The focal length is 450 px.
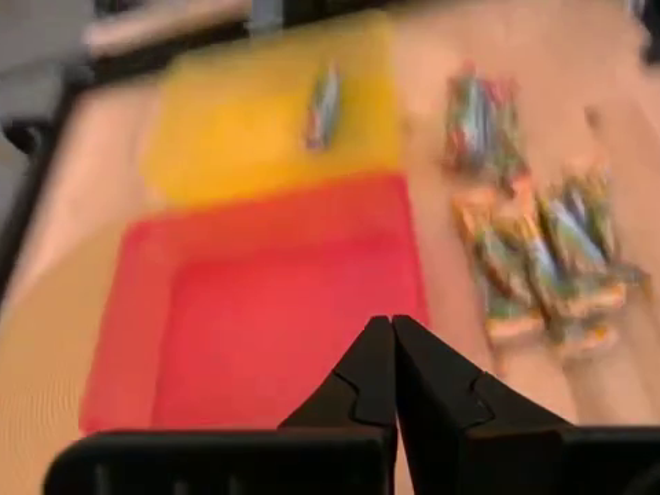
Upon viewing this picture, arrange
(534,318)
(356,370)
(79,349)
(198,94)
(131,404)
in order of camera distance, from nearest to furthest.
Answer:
1. (356,370)
2. (534,318)
3. (131,404)
4. (79,349)
5. (198,94)

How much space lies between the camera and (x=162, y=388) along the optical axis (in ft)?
1.264

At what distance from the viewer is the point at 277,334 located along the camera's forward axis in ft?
1.263

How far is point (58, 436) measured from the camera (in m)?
0.392

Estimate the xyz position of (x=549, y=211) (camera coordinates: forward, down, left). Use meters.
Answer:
(0.349, -0.029, -0.176)

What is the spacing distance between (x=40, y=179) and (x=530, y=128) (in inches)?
23.32

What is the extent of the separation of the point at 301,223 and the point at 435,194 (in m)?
0.129

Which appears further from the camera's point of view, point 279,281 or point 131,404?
point 279,281

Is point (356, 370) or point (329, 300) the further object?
point (329, 300)

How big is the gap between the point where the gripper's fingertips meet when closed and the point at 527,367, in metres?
0.258

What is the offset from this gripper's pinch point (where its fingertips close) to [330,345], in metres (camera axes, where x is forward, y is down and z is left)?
(0.258, 0.061, 0.013)

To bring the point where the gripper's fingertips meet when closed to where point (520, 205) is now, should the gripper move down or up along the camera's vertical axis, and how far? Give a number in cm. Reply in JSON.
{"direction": "up", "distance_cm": 5.5}

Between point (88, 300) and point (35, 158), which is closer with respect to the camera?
point (88, 300)

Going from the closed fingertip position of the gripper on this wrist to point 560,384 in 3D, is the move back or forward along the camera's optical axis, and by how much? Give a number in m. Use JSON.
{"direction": "forward", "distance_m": 0.200}

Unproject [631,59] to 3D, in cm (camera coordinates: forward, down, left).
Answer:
(44.0, -19.2, -30.8)

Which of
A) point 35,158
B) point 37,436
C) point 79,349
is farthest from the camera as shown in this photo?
point 35,158

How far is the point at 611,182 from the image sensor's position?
1.239ft

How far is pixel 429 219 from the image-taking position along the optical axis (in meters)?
0.406

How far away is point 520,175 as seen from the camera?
40.0 centimetres

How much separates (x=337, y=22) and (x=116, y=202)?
362 millimetres

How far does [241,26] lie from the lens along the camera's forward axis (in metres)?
0.641

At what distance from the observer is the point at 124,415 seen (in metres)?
0.345

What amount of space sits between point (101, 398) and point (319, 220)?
221 mm

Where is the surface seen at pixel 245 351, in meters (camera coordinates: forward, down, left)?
(0.384, 0.089, 0.072)

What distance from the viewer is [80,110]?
2.139 ft

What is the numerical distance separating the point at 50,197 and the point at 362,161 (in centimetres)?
41.9

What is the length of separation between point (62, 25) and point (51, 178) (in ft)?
8.588
